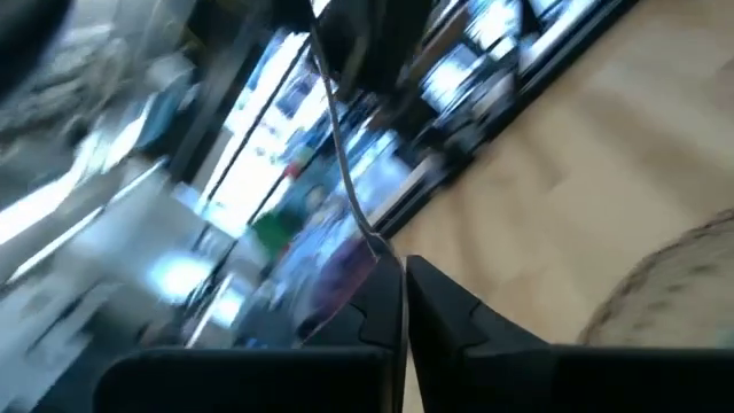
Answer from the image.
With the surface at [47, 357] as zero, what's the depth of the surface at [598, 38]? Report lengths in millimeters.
-2981
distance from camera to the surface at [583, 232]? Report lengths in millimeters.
352
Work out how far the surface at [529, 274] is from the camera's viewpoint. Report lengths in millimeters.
379
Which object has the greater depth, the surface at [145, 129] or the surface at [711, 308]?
surface at [145, 129]
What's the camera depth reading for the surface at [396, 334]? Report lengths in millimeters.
63
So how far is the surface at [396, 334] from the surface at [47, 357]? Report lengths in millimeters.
4828
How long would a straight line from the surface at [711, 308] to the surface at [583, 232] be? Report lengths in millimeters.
128
